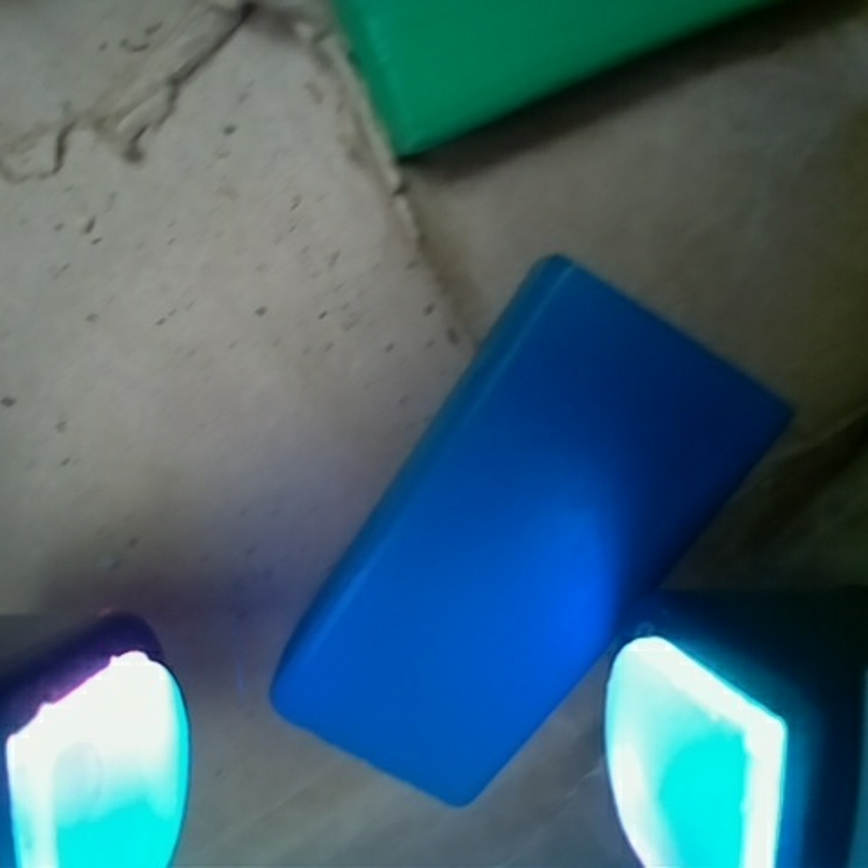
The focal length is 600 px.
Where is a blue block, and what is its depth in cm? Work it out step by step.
Pixel: (434, 615)
Opposite edges: (382, 768), (671, 328)
Size in pixels = sqrt((671 - 382)**2 + (768 - 328)**2) = 526 px
Actual size ~ 7.6 cm
Depth = focal length * actual size / size in pixels = 600 * 7.6 / 526 = 8.7 cm
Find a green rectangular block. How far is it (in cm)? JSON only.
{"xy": [447, 67], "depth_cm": 7.6}
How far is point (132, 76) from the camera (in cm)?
7.7
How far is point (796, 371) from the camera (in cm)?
9.2
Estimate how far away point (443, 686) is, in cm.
8.6
